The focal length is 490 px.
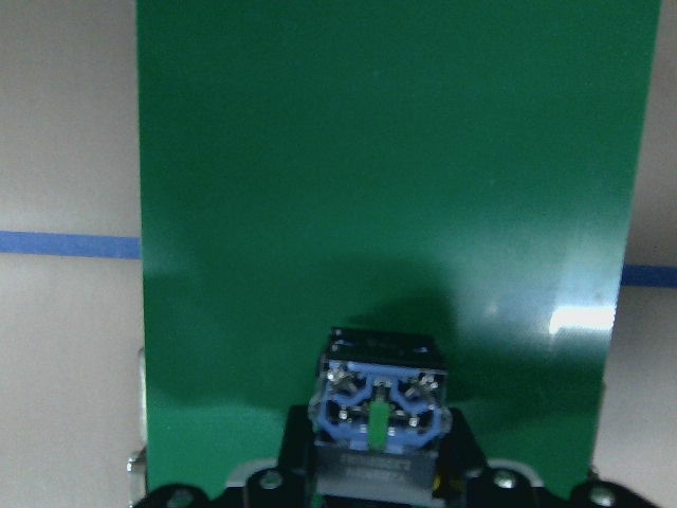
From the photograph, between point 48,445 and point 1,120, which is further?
point 48,445

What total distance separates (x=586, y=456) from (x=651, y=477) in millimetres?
125

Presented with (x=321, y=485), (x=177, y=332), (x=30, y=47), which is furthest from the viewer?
(x=30, y=47)

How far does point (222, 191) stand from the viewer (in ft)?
0.47

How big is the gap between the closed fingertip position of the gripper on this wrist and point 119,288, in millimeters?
139

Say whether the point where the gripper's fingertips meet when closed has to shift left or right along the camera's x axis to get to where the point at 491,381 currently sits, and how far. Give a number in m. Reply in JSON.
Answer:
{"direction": "right", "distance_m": 0.036}

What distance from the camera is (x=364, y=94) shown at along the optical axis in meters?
0.14

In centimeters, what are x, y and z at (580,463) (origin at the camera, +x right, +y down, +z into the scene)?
(7.9, 7.0, 16.2)

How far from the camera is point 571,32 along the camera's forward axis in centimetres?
13.8

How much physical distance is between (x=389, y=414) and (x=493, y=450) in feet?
0.18

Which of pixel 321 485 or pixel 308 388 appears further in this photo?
pixel 308 388

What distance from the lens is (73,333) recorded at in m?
0.23

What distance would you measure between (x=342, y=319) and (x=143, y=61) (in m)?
0.09

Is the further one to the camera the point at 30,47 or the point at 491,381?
the point at 30,47

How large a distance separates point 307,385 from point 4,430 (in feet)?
0.59

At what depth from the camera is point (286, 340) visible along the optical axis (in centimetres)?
15.3

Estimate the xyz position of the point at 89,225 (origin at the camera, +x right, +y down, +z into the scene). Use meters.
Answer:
(-0.114, -0.012, 0.220)

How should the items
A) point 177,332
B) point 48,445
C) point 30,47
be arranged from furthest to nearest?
point 48,445 > point 30,47 > point 177,332

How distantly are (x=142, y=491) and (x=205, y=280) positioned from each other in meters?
0.08

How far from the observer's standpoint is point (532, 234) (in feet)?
0.48

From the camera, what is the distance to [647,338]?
0.769 feet

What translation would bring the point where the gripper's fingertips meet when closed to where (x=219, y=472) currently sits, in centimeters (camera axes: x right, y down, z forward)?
(-5.2, 1.4, 0.0)

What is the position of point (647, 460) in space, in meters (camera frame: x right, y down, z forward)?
(0.154, 0.105, 0.247)

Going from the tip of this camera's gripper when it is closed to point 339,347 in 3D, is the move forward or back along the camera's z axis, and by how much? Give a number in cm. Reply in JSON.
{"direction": "back", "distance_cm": 2.2}

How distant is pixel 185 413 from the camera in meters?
0.16

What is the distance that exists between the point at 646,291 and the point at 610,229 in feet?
0.35

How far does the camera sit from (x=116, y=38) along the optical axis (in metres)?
0.21
